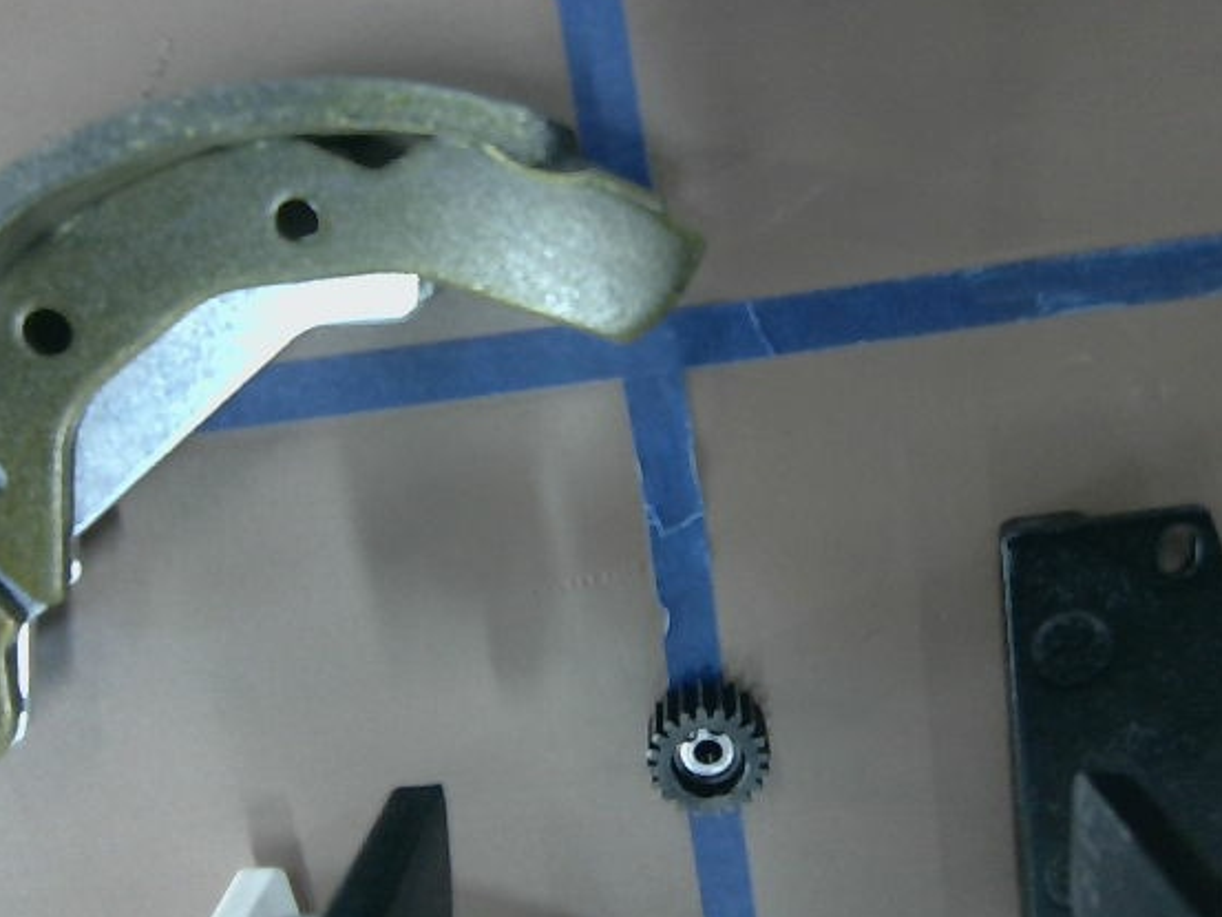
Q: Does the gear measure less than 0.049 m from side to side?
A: Yep.
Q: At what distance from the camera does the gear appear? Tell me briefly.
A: The camera is 0.181 m from the gear.
